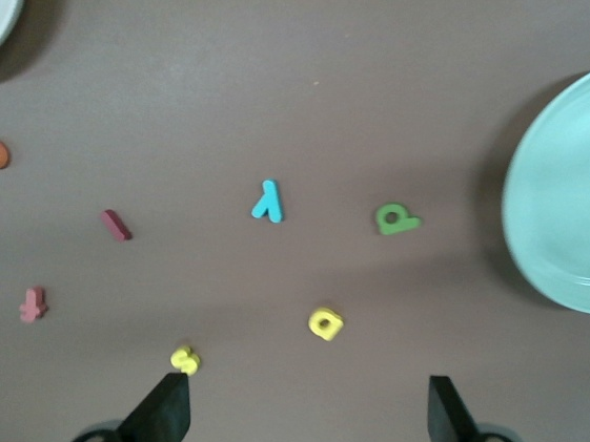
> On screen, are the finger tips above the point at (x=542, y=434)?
Yes.
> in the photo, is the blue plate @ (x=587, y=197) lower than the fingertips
No.
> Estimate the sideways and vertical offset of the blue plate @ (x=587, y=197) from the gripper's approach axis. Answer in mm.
You'd move 210 millimeters right and 72 millimeters up.
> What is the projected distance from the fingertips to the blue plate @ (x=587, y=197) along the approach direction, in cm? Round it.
Something like 17 centimeters.
